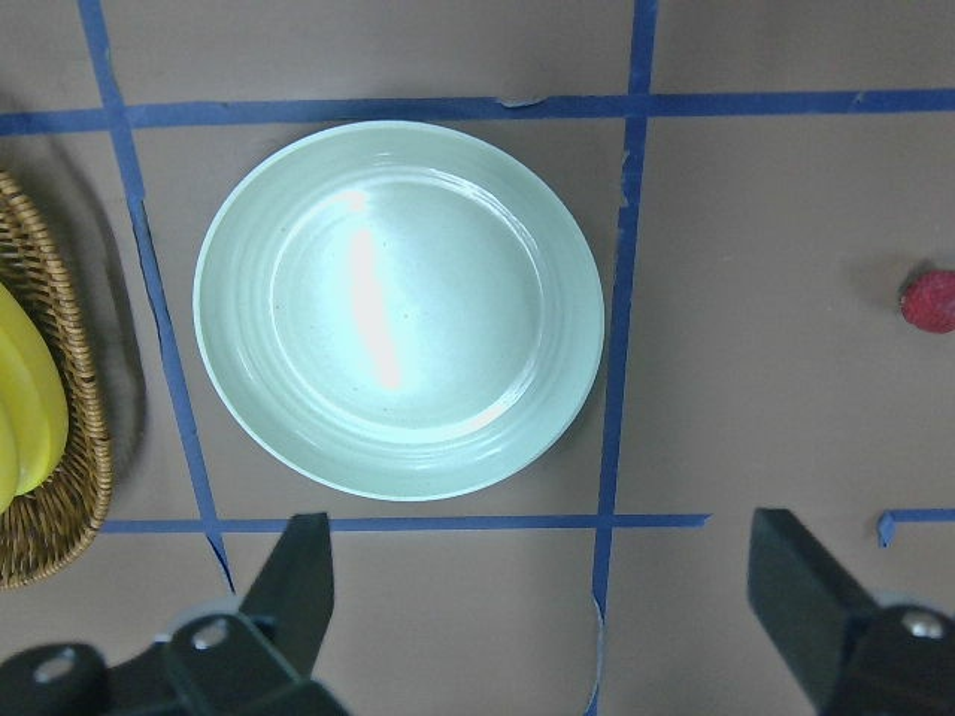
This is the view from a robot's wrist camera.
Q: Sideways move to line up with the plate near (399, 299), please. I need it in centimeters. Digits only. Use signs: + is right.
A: -6.1
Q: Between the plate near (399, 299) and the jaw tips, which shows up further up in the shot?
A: the plate near (399, 299)
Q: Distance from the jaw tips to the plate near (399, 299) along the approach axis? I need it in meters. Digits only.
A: 0.197
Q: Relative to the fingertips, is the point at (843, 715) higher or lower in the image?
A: lower
